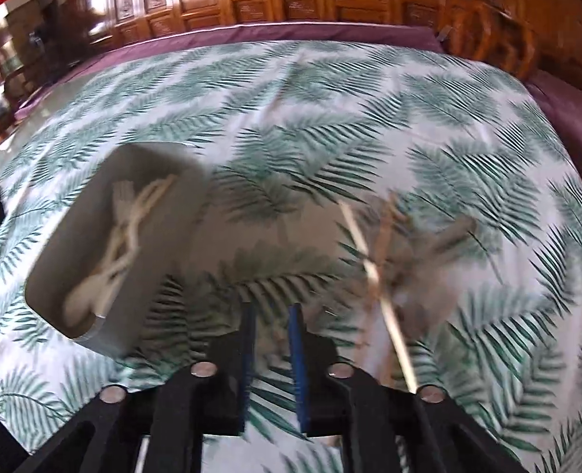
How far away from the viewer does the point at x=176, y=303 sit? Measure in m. 0.234 metres
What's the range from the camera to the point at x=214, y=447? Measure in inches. 6.6 inches
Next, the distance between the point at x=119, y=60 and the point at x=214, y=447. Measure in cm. 147.5 centimetres
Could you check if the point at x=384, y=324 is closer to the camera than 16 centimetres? no
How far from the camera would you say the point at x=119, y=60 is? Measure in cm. 101.6 centimetres
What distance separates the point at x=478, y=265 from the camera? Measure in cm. 23.0 centimetres
